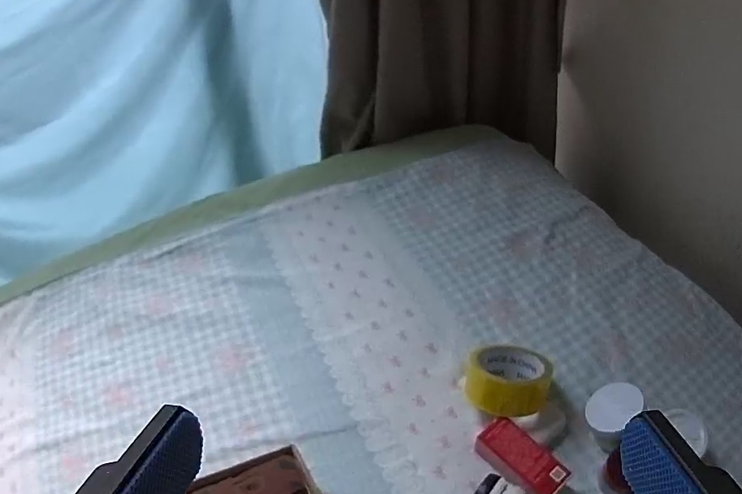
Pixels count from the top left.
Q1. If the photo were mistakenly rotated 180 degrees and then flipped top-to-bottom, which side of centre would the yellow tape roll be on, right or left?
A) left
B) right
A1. A

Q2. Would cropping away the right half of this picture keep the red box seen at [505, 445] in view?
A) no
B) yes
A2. A

